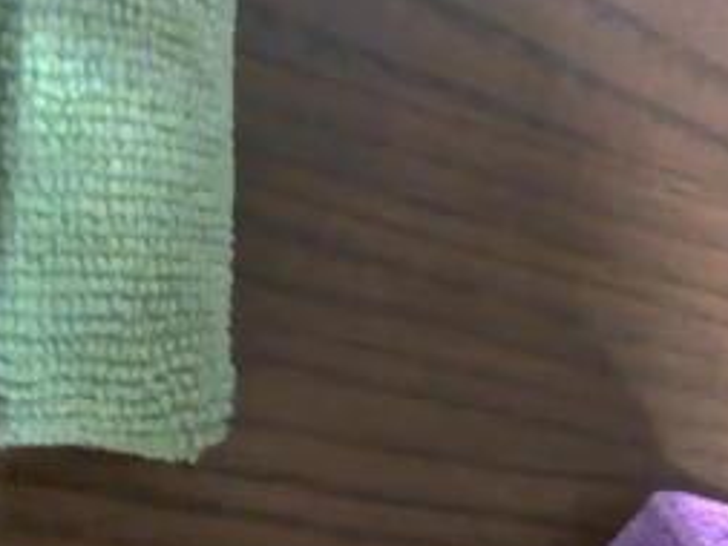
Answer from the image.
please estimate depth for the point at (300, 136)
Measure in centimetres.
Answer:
Around 13.8cm
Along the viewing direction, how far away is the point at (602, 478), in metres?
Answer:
Around 0.139m
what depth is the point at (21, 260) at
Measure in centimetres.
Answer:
Around 9.6cm
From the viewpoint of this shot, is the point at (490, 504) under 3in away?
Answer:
Nope
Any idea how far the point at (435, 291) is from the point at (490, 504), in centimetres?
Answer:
Around 3.2cm
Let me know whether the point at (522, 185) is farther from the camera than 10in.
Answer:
Nope
